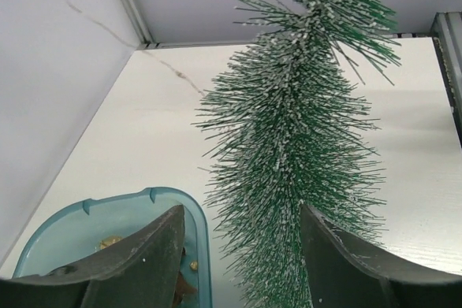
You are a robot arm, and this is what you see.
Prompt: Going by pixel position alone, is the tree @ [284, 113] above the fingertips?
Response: Yes.

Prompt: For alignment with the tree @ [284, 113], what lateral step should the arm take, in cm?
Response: Looks like 2.2 centimetres right.

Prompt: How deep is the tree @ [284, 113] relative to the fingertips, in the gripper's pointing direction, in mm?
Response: Approximately 44 millimetres.

